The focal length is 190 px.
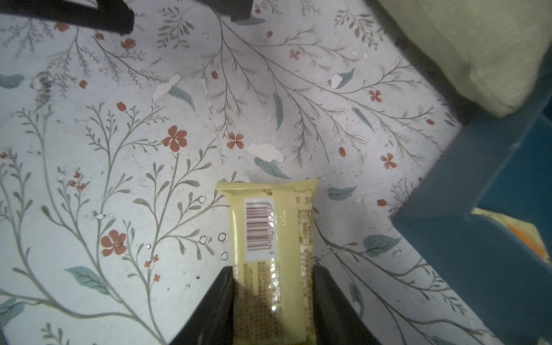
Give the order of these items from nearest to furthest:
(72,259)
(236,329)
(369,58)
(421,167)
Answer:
(236,329)
(72,259)
(421,167)
(369,58)

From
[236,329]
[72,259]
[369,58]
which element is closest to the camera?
[236,329]

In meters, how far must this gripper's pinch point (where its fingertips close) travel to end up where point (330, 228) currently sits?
0.069

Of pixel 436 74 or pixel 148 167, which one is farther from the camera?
pixel 436 74

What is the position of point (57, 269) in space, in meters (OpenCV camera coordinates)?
(-0.135, 0.059, 0.121)

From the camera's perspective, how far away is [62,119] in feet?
0.484

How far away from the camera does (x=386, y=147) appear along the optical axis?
6.96 inches

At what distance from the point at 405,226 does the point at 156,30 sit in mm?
266

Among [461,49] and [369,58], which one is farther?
[369,58]

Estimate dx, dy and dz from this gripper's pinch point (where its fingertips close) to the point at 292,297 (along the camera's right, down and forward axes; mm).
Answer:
(8, 2, -11)

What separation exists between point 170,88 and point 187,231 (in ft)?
0.370

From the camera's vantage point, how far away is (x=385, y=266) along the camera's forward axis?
0.477 feet

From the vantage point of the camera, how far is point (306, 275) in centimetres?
8.8

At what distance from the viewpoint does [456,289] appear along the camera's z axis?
0.143m

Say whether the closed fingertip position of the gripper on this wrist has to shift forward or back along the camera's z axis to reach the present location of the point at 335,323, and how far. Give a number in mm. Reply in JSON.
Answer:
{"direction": "back", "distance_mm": 30}

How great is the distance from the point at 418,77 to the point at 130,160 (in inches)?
11.13

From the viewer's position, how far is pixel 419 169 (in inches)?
6.88

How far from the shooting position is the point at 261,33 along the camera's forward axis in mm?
195

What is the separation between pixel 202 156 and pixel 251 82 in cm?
7.8

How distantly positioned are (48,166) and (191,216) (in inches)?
4.21

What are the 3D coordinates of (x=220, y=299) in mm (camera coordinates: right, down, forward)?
(-20, 46, 72)

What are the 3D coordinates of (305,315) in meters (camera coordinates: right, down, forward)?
(0.014, 0.059, 0.083)

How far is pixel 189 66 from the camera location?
0.572 ft

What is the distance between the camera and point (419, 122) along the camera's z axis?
190 millimetres

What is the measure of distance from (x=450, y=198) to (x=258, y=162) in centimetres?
13.0

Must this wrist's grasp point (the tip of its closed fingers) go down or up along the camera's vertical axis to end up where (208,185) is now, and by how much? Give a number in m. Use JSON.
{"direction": "up", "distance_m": 0.039}
